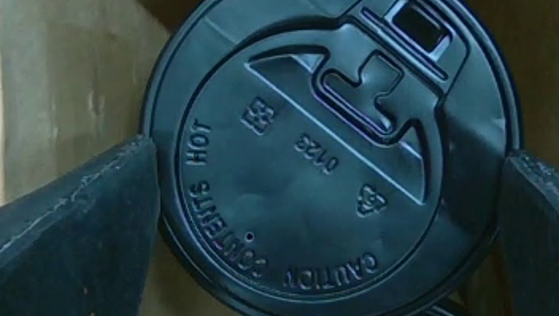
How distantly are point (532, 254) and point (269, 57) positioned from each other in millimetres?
69

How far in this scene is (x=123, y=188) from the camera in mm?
131

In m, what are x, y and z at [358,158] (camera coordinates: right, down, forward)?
(0.017, 0.000, 0.148)

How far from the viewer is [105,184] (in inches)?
4.82

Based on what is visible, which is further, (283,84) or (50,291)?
(283,84)

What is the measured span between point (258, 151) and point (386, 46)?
0.118 feet

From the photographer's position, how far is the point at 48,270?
10.2 centimetres

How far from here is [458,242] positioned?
0.144 metres

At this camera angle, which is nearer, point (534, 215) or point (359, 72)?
point (534, 215)

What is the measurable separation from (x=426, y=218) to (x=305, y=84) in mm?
39

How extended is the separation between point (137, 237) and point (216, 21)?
0.158 feet

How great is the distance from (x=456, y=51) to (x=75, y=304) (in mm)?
87

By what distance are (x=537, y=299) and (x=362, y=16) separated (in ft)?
0.221

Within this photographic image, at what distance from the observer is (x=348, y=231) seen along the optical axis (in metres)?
0.148

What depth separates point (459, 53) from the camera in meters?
0.141

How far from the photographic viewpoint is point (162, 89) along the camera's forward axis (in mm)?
152

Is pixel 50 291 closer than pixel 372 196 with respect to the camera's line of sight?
Yes

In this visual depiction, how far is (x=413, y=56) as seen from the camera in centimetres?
14.3

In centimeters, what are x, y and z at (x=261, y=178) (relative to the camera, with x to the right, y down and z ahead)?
(-0.3, 0.4, 15.0)

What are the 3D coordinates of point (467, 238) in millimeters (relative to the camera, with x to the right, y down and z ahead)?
(40, 17, 144)

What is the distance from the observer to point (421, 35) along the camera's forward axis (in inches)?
5.61
